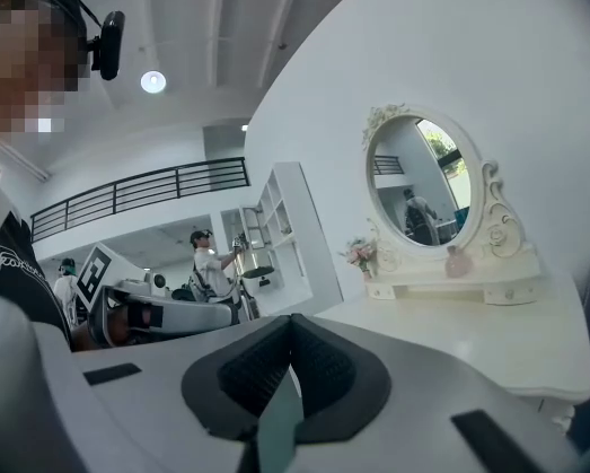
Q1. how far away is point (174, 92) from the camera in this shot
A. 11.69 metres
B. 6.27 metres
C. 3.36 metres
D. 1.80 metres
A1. C

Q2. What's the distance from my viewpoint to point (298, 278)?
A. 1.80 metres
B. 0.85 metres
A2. A

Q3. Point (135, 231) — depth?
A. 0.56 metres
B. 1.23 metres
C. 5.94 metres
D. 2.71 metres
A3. D

